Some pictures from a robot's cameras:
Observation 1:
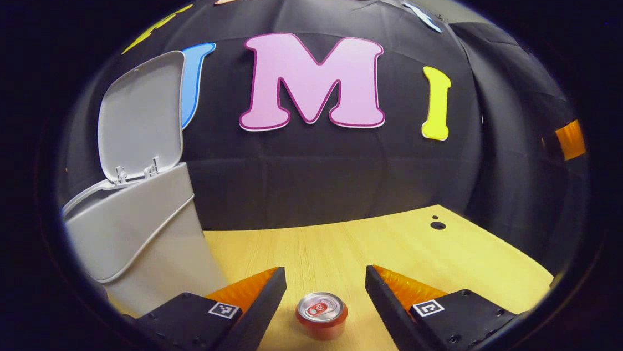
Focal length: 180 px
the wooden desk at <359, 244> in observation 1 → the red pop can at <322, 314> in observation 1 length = 308 mm
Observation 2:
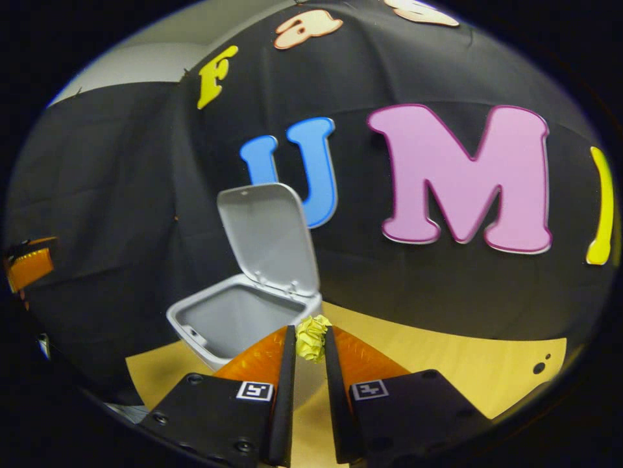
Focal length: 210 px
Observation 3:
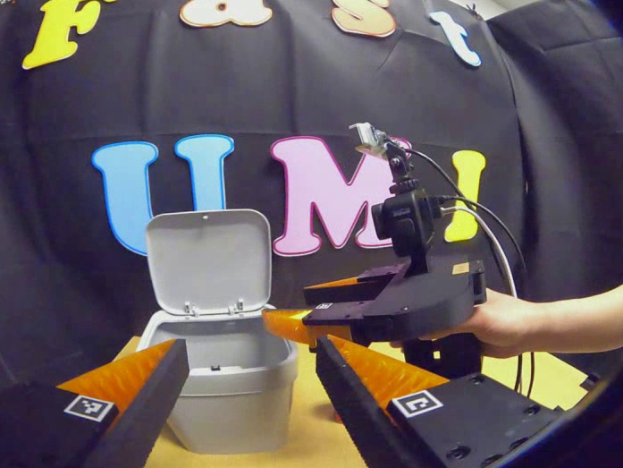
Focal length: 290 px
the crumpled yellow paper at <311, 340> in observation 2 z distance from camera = 120 mm
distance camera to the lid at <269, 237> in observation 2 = 312 mm
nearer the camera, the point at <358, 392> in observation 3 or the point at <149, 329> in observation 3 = the point at <358, 392> in observation 3
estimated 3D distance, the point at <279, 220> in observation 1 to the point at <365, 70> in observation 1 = 524 mm
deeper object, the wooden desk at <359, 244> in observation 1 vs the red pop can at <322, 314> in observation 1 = the wooden desk
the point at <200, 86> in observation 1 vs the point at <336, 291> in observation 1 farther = the point at <200, 86> in observation 1
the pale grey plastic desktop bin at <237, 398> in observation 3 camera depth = 342 mm
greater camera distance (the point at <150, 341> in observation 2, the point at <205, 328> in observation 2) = the point at <150, 341> in observation 2
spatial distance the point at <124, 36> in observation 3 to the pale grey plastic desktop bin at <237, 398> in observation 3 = 897 mm
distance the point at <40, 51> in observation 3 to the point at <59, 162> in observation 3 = 389 mm
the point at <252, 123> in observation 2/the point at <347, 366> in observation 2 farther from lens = the point at <252, 123> in observation 2
